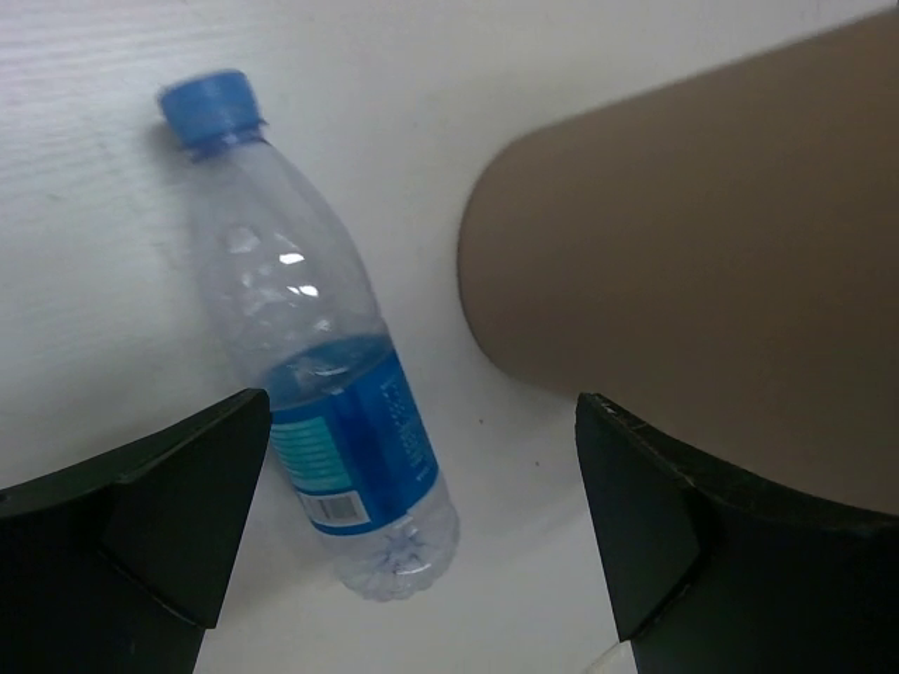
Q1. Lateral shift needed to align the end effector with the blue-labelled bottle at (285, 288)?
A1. left 0.054m

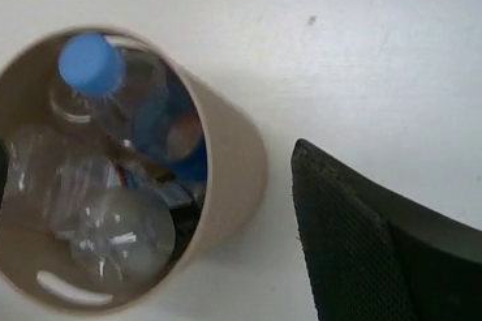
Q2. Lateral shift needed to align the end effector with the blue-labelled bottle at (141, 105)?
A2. left 0.013m

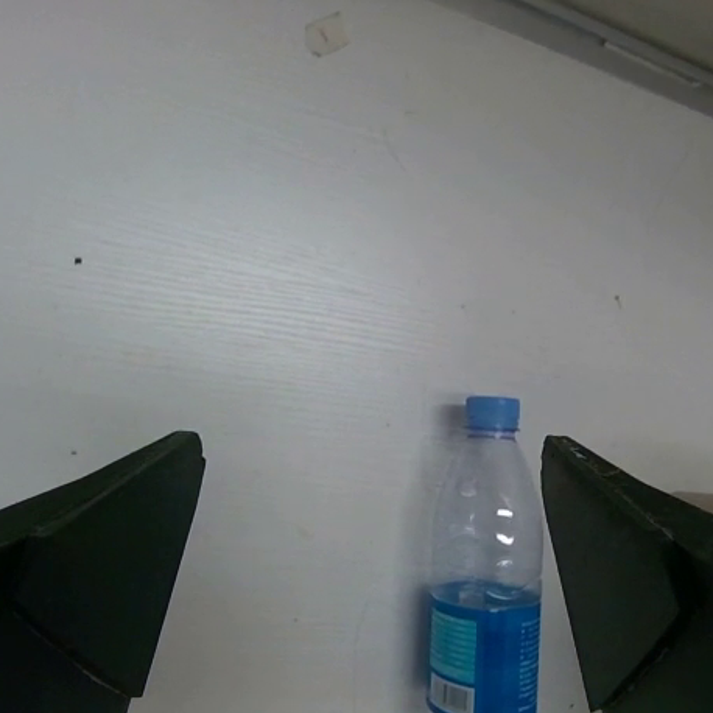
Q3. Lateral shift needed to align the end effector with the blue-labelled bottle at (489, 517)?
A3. right 0.061m

